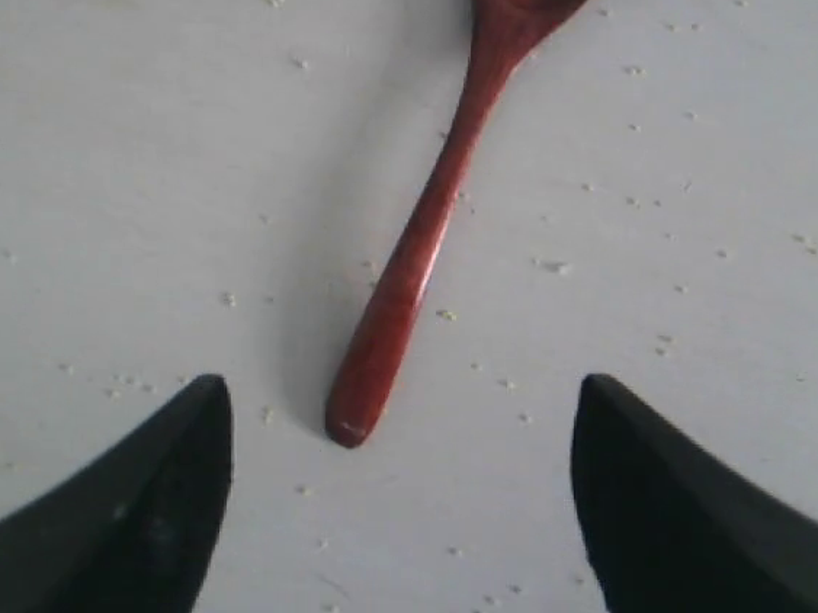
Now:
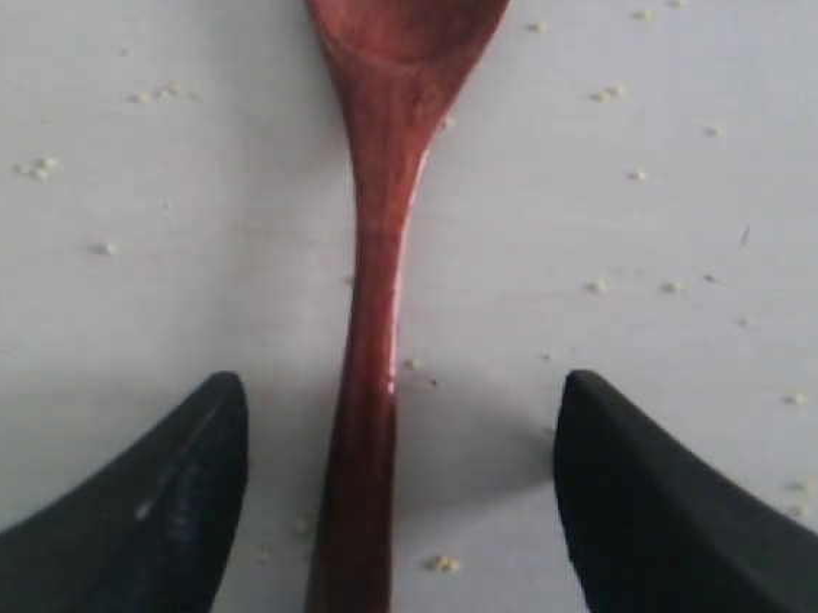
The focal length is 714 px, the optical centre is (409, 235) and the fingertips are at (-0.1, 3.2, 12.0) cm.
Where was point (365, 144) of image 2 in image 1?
[480, 51]
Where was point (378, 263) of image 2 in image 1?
[467, 126]
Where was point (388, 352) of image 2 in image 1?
[457, 185]
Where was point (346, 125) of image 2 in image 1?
[472, 36]
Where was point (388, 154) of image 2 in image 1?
[493, 62]
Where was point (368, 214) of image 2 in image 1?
[470, 93]
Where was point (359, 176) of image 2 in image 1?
[471, 70]
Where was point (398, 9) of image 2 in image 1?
out of view
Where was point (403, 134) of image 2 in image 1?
[505, 52]
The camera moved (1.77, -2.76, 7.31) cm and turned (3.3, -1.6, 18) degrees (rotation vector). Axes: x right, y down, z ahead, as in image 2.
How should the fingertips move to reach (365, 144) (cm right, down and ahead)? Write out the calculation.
Match in image 1: (480, 51)
Lens distortion: small
Corrected for the turn = (480, 51) rotated by (-3.3, 1.6, -18) degrees = (445, 78)
Parallax in x = 445 - 365 = 80 px
Pixels from centre = 445 - 409 = 36 px
Depth = (focal length * move right - pixels from centre * move ahead) / parallax = (714 * 1.77 - 36 * 7.31) / 80 = (1263.78 - 263.16) / 80 = 1000.62 / 80 = 12.5 cm
Right of the camera = (x - centre x) * depth / focal length = (365 - 409) * 12.5 / 714 = -0.8 cm
Down from the camera = (y - centre y) * depth / focal length = (144 - 235) * 12.5 / 714 = -1.6 cm
Offset = (right, down, depth) - fingertips = (-0.8, -1.6, 12.5) - (-0.1, 3.2, 12.0) = (-0.7, -4.8, 0.5) cm
Would the fingertips close on that exact spot? no
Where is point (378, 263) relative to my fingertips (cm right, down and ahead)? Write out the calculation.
Match in image 1: (467, 126)
Lens distortion: small
Corrected for the turn = (467, 126) rotated by (-3.3, 1.6, -18) degrees = (456, 151)
Parallax in y = 151 - 263 = -112 px
Pixels from centre = 151 - 235 = -84 px
Depth = (focal length * move down - pixels from centre * move ahead) / parallax = (714 * (-2.76) - (-84) * 7.31) / (-112) = (-1970.64 - (-614.04)) / (-112) = -1356.6 / (-112) = 12.1 cm
Right of the camera = (x - centre x) * depth / focal length = (378 - 409) * 12.1 / 714 = -0.5 cm
Down from the camera = (y - centre y) * depth / focal length = (263 - 235) * 12.1 / 714 = 0.5 cm
Offset = (right, down, depth) - fingertips = (-0.5, 0.5, 12.1) - (-0.1, 3.2, 12.0) = (-0.4, -2.7, 0.1) cm
Would the fingertips close on that exact spot? no
